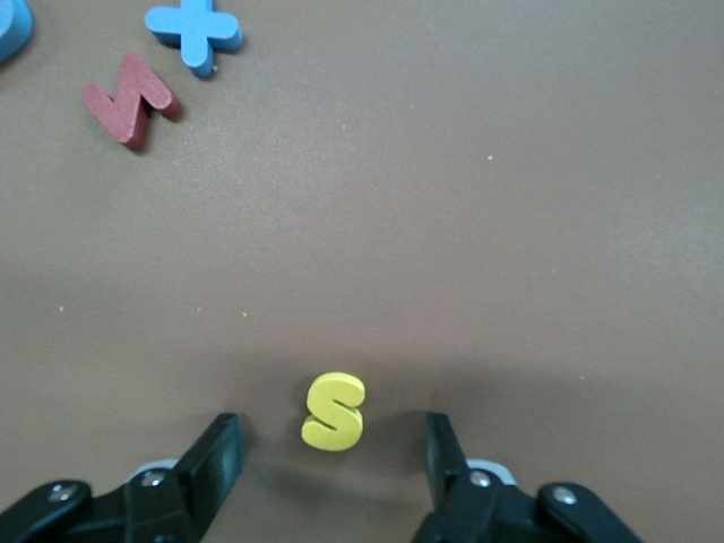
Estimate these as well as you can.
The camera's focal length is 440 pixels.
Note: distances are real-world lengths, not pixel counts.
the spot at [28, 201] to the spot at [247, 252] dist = 8 cm
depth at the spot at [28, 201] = 15 cm
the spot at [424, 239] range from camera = 15 cm
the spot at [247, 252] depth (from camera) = 15 cm
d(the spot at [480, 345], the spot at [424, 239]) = 4 cm
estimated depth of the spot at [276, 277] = 15 cm
